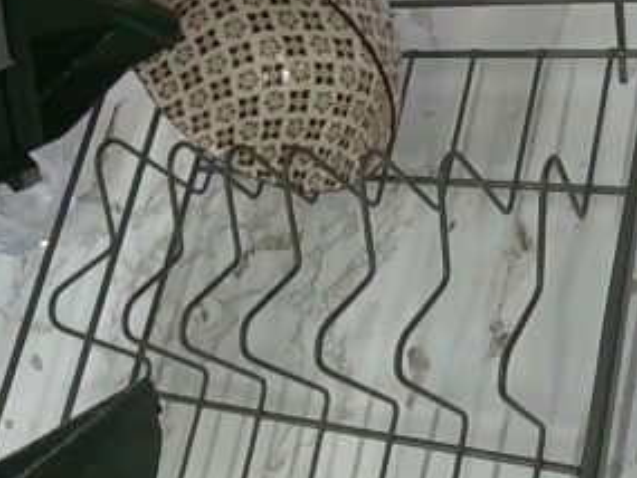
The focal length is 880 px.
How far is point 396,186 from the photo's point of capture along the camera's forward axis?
1.318ft

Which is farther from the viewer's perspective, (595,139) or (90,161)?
(90,161)

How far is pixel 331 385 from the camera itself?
1.252 ft

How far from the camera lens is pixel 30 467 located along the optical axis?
0.359 feet

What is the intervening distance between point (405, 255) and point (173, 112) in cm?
11.5

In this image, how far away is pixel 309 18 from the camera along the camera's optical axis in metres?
0.331

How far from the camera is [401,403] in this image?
363 millimetres

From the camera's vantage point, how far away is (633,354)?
1.068ft

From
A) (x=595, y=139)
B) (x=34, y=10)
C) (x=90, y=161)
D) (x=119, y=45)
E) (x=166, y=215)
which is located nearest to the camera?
(x=34, y=10)

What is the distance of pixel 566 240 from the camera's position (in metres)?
0.355

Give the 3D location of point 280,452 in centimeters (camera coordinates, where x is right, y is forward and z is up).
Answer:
(-1.6, 38.2, -9.4)

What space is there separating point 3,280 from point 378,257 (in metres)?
0.226

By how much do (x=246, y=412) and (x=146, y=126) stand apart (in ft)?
0.580

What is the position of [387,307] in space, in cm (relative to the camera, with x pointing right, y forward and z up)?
(3.1, 38.3, -3.0)

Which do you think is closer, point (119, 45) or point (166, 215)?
point (119, 45)

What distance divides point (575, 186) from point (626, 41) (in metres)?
0.071

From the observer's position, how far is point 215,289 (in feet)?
1.409

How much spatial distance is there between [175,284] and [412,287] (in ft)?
0.417

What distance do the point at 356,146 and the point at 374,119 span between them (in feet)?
0.042

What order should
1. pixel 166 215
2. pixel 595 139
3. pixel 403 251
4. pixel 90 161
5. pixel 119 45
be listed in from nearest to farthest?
pixel 119 45, pixel 595 139, pixel 403 251, pixel 166 215, pixel 90 161

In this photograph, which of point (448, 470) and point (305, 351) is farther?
point (305, 351)

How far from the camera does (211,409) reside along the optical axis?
1.333 feet

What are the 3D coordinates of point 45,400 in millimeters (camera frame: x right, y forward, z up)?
(-137, 454, -83)
